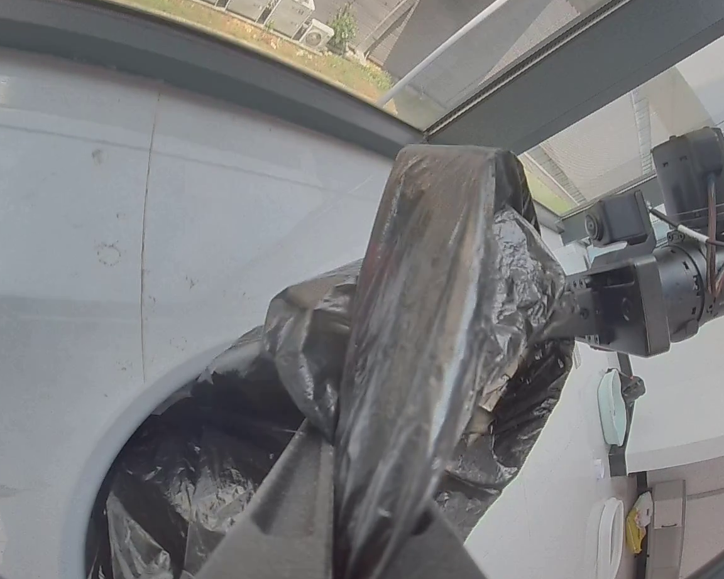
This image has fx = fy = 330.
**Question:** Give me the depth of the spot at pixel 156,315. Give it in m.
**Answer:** 0.325 m

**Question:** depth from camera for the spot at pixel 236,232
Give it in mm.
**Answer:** 423 mm

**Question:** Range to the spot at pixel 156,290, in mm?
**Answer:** 331 mm

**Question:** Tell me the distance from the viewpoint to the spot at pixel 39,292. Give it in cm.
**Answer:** 24.0 cm

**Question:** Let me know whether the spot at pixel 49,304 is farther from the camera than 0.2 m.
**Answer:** yes

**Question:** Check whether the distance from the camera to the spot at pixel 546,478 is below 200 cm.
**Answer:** yes

